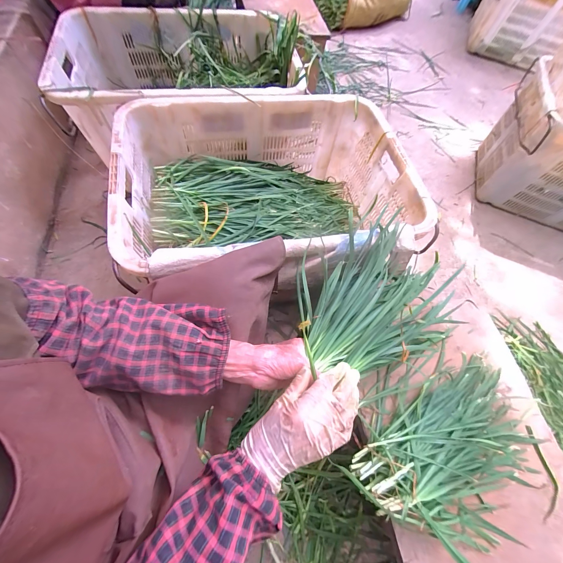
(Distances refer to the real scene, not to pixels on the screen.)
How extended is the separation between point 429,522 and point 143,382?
43.8cm

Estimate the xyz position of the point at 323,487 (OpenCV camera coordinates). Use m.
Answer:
(0.100, 0.487, 0.601)

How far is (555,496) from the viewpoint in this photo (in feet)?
1.424

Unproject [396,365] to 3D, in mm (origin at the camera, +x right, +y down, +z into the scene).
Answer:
(222, 162, 491)

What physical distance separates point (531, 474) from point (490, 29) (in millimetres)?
2339

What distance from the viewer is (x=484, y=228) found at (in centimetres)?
104.2

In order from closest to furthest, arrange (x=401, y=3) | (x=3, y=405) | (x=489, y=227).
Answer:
(x=3, y=405), (x=489, y=227), (x=401, y=3)

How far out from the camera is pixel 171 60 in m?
0.862

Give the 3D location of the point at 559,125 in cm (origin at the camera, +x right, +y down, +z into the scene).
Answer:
(84.6, -47.5, 77.5)

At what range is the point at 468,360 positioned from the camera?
20.21 inches

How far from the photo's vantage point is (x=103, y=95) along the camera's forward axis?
60.0 centimetres

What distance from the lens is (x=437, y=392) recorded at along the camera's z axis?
0.477 metres

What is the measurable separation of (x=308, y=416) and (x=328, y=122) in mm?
795

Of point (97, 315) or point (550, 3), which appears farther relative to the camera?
point (550, 3)

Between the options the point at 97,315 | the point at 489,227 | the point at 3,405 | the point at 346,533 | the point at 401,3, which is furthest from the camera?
the point at 401,3

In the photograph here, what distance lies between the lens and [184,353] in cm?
33.6

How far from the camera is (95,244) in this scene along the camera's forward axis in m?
0.830

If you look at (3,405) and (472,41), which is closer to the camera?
(3,405)

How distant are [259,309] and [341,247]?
0.209 metres

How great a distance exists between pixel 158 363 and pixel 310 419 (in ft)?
0.687

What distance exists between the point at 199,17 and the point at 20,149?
0.668 metres

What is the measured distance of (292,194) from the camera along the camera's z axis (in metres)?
0.801

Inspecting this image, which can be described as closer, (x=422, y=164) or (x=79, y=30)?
(x=79, y=30)
